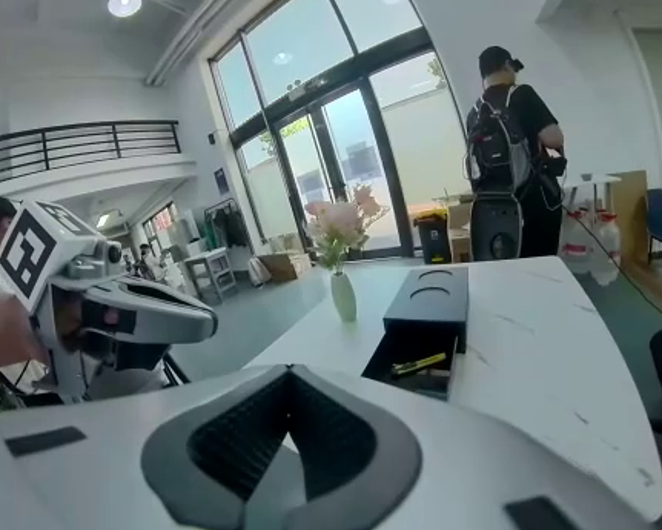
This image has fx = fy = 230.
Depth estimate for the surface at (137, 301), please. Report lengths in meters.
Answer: Roughly 0.139 m from the viewpoint.
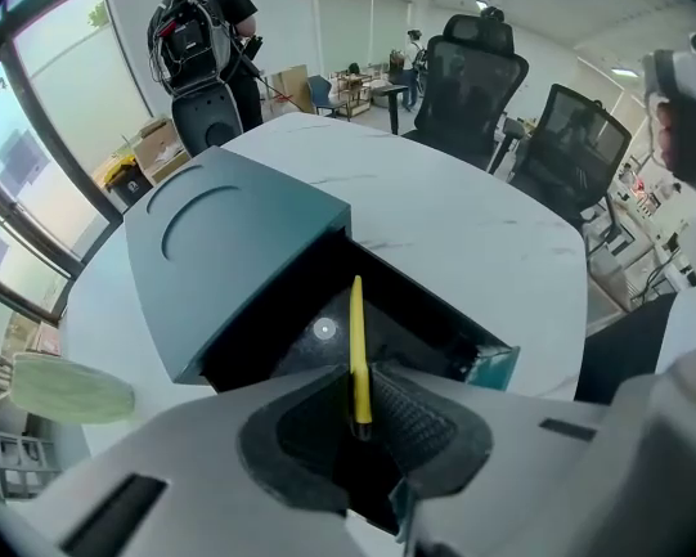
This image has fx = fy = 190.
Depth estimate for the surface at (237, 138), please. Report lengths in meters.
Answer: Roughly 0.362 m from the viewpoint.
